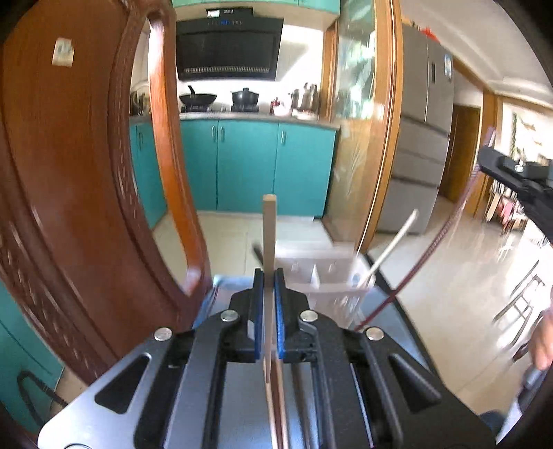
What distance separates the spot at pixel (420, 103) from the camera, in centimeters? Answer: Depth: 109.7 centimeters.
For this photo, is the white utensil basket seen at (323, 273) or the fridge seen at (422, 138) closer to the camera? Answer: The nearer one is the white utensil basket.
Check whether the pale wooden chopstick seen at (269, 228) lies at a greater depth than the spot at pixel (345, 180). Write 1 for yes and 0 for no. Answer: 0
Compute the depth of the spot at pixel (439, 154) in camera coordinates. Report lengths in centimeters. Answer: The spot at pixel (439, 154) sits about 127.9 centimeters away.
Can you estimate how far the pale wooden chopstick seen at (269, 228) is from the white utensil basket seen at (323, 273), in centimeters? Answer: They're about 22.1 centimeters apart.
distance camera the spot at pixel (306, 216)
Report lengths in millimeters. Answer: 1694 millimeters or so.
